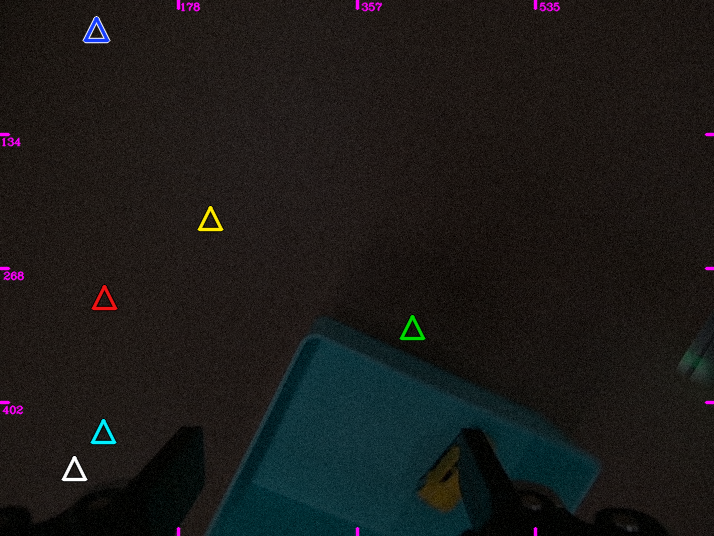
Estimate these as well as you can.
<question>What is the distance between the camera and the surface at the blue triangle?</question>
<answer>41.0cm or so.</answer>
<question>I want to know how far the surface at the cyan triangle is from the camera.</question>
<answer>Around 48.0cm.</answer>
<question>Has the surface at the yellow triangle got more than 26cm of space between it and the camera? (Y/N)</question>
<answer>Y.</answer>
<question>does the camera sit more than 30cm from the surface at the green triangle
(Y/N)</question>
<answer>Y.</answer>
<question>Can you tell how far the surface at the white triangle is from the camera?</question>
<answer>48.6cm, roughly.</answer>
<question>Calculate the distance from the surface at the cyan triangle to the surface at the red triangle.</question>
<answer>About 15.5cm, straight-line.</answer>
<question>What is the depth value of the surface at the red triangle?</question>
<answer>Maybe 45.5cm.</answer>
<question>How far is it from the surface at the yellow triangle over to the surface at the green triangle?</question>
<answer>24.5cm</answer>
